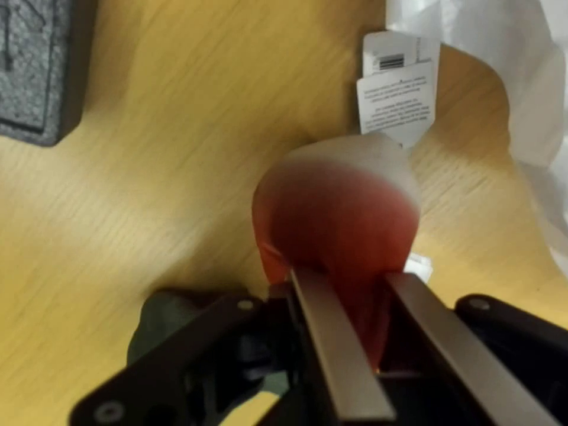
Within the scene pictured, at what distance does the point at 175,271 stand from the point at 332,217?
14.1 cm

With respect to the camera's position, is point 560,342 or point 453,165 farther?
point 453,165

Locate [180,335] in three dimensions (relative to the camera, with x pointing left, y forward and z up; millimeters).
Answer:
(25, 103, -30)

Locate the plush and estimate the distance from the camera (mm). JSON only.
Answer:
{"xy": [336, 207], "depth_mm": 130}

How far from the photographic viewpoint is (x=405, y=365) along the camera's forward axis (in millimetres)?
116

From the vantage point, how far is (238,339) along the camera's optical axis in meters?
0.109

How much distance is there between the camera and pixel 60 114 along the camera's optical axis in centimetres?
15.4

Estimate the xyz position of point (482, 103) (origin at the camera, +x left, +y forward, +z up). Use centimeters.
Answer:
(-9.0, 20.5, 5.0)

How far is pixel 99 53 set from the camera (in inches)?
6.85

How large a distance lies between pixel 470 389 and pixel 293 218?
6.8 cm

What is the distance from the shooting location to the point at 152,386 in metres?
0.085

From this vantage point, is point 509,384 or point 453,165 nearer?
point 509,384

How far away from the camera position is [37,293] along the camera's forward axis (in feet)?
0.799

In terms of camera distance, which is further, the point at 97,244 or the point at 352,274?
the point at 97,244

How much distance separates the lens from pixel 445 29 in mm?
171

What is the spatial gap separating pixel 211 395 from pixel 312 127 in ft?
0.437

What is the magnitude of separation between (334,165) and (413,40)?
83 millimetres

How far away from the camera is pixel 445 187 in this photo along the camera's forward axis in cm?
22.9
